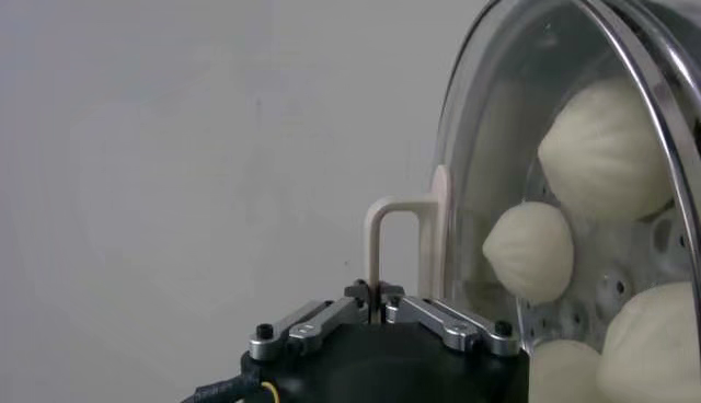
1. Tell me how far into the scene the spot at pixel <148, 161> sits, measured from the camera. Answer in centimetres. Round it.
Roughly 52 cm
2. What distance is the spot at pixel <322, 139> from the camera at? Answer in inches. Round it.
Roughly 20 in
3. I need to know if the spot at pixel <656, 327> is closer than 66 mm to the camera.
No
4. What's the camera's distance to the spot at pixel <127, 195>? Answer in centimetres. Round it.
Roughly 53 cm
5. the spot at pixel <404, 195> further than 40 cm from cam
Yes
